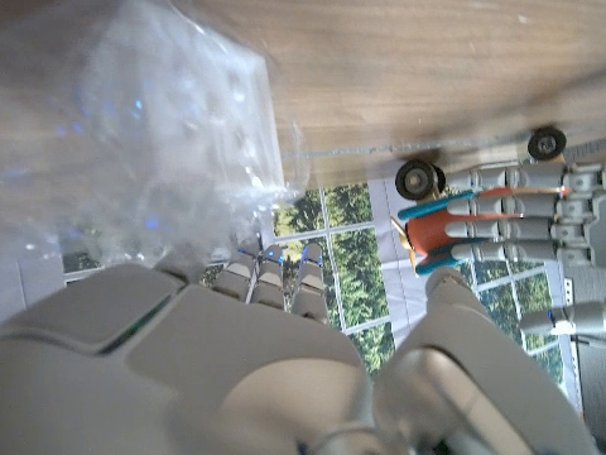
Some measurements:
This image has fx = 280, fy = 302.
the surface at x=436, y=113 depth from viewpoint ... 23.7 centimetres.
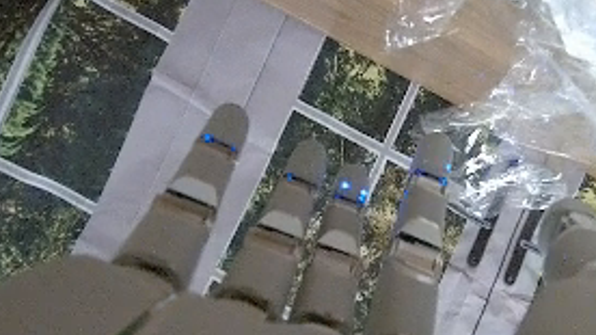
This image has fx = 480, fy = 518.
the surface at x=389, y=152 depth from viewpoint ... 54.0 centimetres.
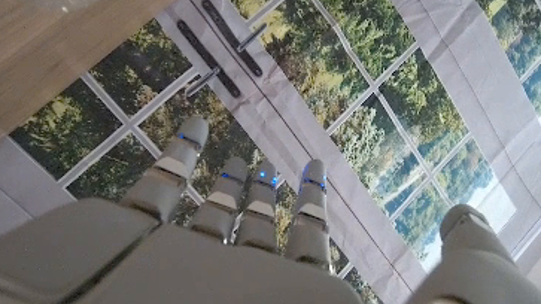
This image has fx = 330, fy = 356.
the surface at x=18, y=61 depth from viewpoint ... 32.6 centimetres.
